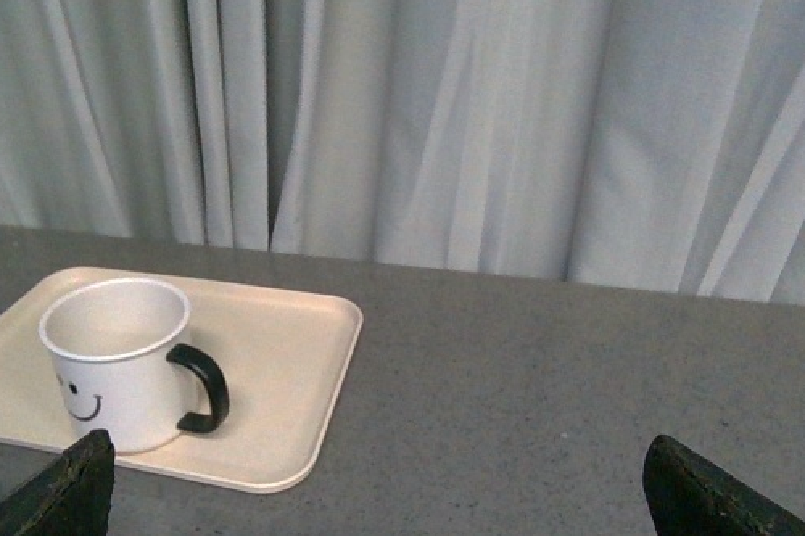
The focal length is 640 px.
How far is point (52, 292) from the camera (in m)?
0.615
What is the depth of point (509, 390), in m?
0.483
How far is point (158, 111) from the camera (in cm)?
60.6
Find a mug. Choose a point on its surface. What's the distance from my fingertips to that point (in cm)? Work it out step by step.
Where the fingertips would meet: at (377, 452), depth ≈ 10.0 cm
Mug: at (131, 372), depth ≈ 38.3 cm
Forward = object depth - fingertip depth = 38.3 - 10.0 = 28.3 cm
Right of the fingertips ≈ -12.5 cm
Down from the fingertips ≈ 1.6 cm
Total distance = √(forward² + right² + down²) = √(28.3² + (-12.5)² + 1.6²) = 31.0 cm
